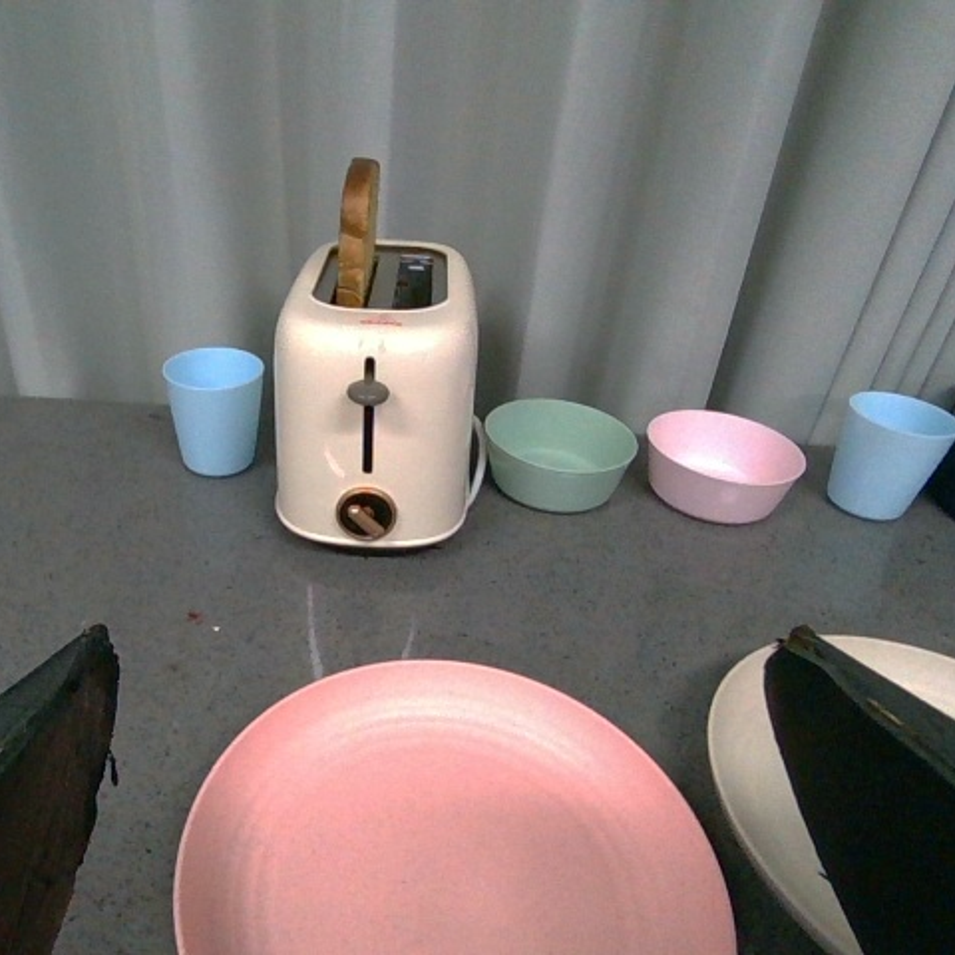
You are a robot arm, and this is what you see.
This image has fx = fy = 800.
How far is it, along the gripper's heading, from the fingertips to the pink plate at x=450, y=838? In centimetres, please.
16.1 cm.
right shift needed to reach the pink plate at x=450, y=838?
Yes.
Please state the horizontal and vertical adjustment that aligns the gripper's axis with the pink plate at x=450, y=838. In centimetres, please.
2.9 cm right, then 25.6 cm down.
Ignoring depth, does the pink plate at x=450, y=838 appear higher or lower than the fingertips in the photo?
Lower.
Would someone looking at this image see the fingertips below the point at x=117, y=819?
No.
